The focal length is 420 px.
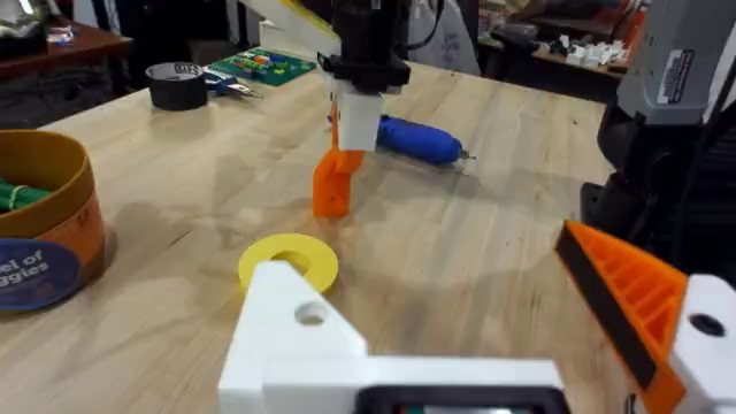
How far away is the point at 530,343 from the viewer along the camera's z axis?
1.161 ft

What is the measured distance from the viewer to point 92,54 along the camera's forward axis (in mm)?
1164

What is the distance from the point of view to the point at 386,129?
587mm

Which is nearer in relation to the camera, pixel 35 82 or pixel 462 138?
pixel 462 138

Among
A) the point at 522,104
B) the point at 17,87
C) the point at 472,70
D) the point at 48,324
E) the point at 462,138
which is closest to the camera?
the point at 48,324

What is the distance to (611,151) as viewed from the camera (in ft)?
1.341

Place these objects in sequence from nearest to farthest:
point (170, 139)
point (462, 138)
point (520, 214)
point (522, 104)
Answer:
1. point (520, 214)
2. point (170, 139)
3. point (462, 138)
4. point (522, 104)

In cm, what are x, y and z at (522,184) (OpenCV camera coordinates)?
(21.5, -3.6, 57.0)

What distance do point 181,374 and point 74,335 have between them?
93 millimetres

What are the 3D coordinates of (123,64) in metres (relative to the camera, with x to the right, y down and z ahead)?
(-1.424, -0.863, 2.471)

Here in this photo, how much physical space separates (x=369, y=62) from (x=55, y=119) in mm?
2795

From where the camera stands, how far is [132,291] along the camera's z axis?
0.356 m

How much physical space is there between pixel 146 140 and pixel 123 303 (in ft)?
0.970

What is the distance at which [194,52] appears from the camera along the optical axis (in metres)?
2.310

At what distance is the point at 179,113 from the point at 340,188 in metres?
0.347

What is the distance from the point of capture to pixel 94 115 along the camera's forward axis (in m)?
0.611

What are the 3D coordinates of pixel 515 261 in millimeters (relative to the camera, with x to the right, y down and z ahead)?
(157, 53, 436)

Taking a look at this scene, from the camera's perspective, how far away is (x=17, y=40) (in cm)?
103.0

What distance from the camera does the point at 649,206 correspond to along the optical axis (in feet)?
1.317

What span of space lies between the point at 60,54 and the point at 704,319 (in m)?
1.397

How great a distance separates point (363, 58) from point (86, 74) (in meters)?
3.446

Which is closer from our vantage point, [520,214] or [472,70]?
[520,214]
